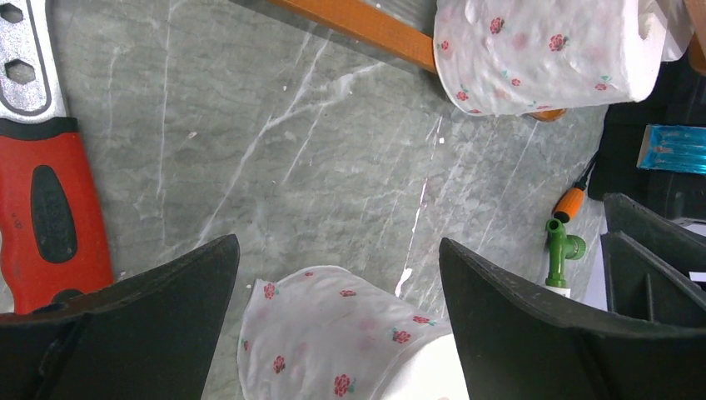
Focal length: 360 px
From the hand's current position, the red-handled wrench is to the left.
